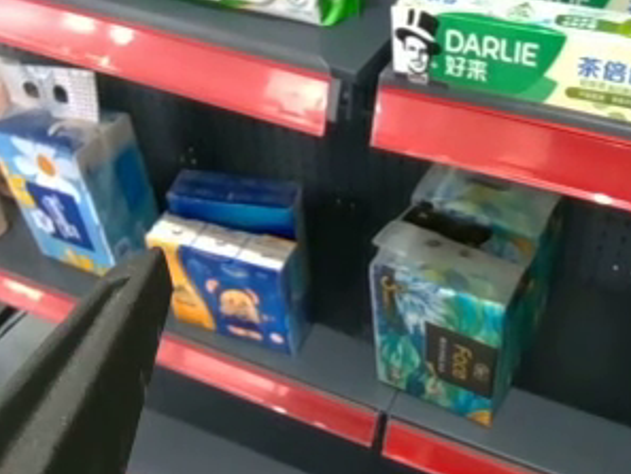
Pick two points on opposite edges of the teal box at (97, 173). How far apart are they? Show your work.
True size ~ 14.0 cm
Endpoints: (21, 208), (139, 154)
Apparent size = sqrt((139 - 21)**2 + (208 - 154)**2) = 130 px
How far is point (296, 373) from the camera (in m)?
0.711
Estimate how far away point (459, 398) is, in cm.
66.8
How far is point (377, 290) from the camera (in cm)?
61.0
